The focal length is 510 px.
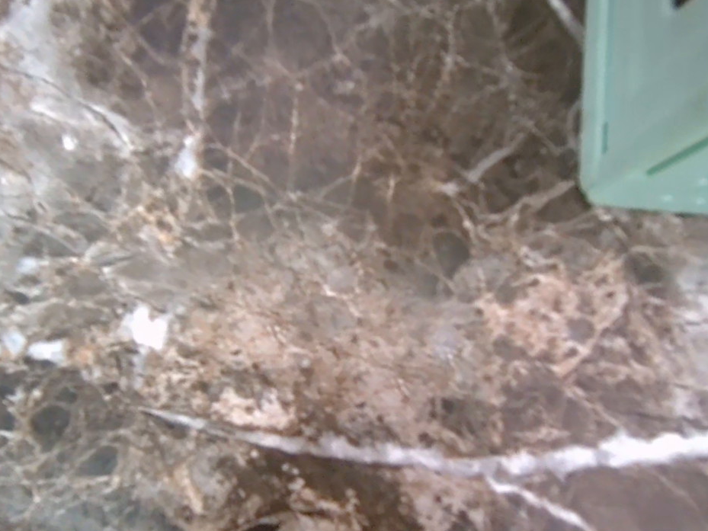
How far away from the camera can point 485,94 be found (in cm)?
11.3

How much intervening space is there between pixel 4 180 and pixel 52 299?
0.02 m

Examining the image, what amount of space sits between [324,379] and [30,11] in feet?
0.30

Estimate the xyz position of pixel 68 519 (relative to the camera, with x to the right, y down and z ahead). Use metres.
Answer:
(-0.056, 0.046, 0.091)

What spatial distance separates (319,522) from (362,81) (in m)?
0.08

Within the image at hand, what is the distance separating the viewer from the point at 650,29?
3.88 inches

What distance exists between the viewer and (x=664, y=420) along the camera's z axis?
107 millimetres

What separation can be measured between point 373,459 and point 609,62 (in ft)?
0.28

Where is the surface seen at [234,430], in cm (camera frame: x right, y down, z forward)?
(-2.4, 3.1, 9.7)

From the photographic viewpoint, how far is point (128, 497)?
93 mm

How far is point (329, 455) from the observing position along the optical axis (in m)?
0.10

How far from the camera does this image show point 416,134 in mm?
110

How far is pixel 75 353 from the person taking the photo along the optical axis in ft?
0.32

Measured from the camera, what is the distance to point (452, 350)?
10.4 centimetres

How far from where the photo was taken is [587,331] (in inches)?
4.26

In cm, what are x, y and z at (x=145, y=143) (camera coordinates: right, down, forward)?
(-4.2, -2.2, 10.4)

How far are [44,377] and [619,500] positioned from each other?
118mm

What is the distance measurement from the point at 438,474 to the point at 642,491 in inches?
1.67
